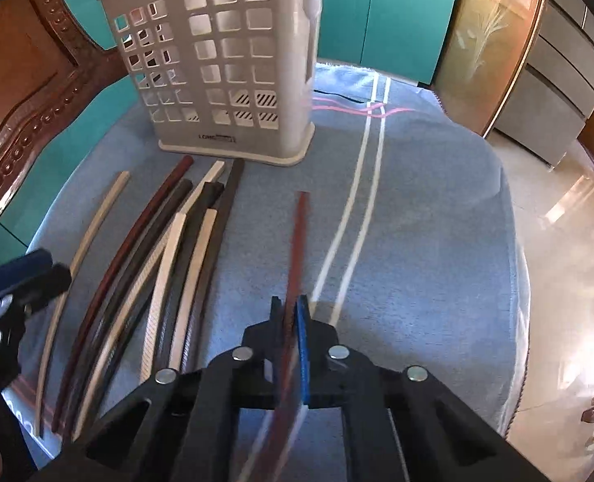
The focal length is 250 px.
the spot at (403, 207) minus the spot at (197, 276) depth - 2.9 cm
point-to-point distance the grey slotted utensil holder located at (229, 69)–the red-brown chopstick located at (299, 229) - 11.2 cm
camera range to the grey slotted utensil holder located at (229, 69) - 12.5 cm
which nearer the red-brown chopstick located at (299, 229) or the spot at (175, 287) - the spot at (175, 287)
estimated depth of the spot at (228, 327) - 12.5 cm
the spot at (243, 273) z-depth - 14.1 cm
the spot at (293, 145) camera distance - 17.4 cm
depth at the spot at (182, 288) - 12.9 cm
